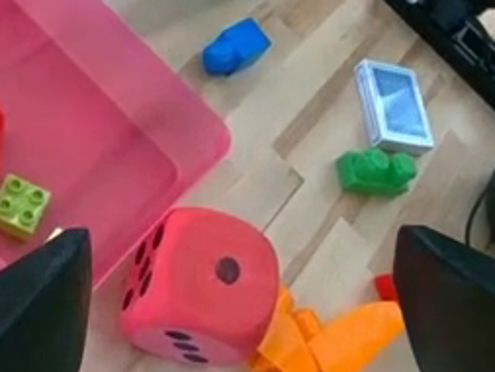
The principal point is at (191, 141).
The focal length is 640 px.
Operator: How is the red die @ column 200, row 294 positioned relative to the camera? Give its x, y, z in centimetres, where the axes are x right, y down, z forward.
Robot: (0.6, 9.1, 37.7)
